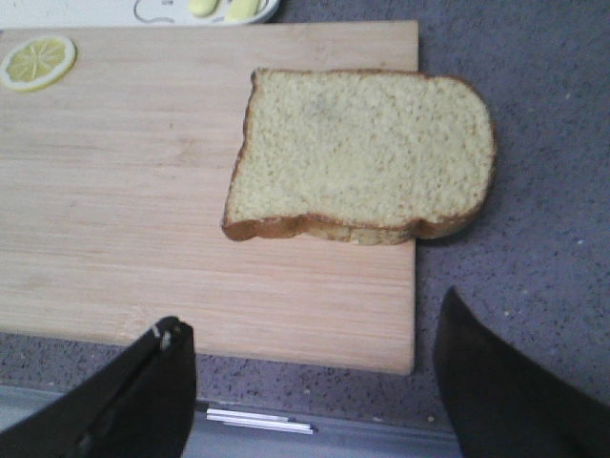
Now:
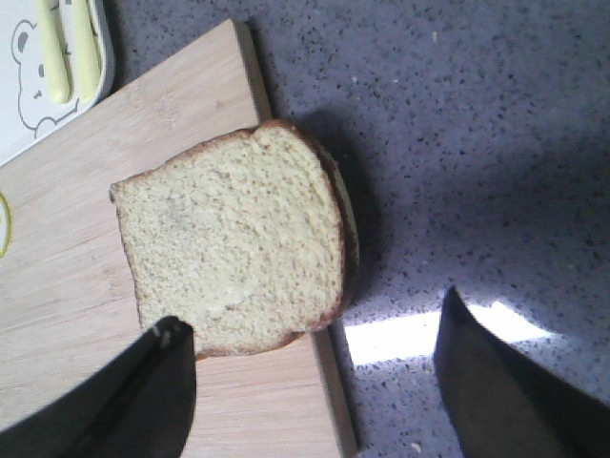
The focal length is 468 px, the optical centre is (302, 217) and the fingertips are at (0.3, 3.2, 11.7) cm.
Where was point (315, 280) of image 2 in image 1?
[458, 187]
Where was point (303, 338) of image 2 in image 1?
[406, 244]
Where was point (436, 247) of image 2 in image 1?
[537, 222]
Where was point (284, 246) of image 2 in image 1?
[434, 157]
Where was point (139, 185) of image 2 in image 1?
[290, 77]
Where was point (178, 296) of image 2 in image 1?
[295, 166]
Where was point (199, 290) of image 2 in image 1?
[324, 167]
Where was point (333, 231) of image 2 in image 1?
[486, 159]
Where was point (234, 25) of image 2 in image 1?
[418, 26]
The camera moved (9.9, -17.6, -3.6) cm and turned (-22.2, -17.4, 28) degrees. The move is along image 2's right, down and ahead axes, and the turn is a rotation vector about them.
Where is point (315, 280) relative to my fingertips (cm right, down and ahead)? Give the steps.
In image 1: (458, 187)
Lens distortion: small
Without the rotation = (458, 187) rotated by (22.2, 17.4, -28) degrees = (578, -169)
Disparity in y = -169 - 280 = -449 px
Pixels from centre = -169 - 217 = -386 px
Depth = (focal length * move down - pixels from centre * move ahead) / disparity = (468 * (-17.6) - (-386) * (-3.6)) / (-449) = (-8236.8 - 1389.6) / (-449) = -9626.4 / (-449) = 21.4 cm
Right of the camera = (x - centre x) * depth / focal length = (315 - 302) * 21.4 / 468 = 0.6 cm
Down from the camera = (y - centre y) * depth / focal length = (280 - 217) * 21.4 / 468 = 2.9 cm
From the fingertips = (right, down, depth) - fingertips = (0.6, 2.9, 21.4) - (0.3, 3.2, 11.7) = (0.3, -0.3, 9.7) cm
Between the fingers? no
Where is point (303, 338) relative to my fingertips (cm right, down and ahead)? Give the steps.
In image 1: (406, 244)
Lens distortion: small
Without the rotation = (406, 244) rotated by (22.2, 17.4, -28) degrees = (534, -51)
Disparity in y = -51 - 338 = -389 px
Pixels from centre = -51 - 217 = -268 px
Depth = (focal length * move down - pixels from centre * move ahead) / disparity = (468 * (-17.6) - (-268) * (-3.6)) / (-389) = (-8236.8 - 964.8) / (-389) = -9201.6 / (-389) = 23.7 cm
Right of the camera = (x - centre x) * depth / focal length = (303 - 302) * 23.7 / 468 = 0.1 cm
Down from the camera = (y - centre y) * depth / focal length = (338 - 217) * 23.7 / 468 = 6.1 cm
From the fingertips = (right, down, depth) - fingertips = (0.1, 6.1, 23.7) - (0.3, 3.2, 11.7) = (-0.2, 2.9, 12.0) cm
Between the fingers? no
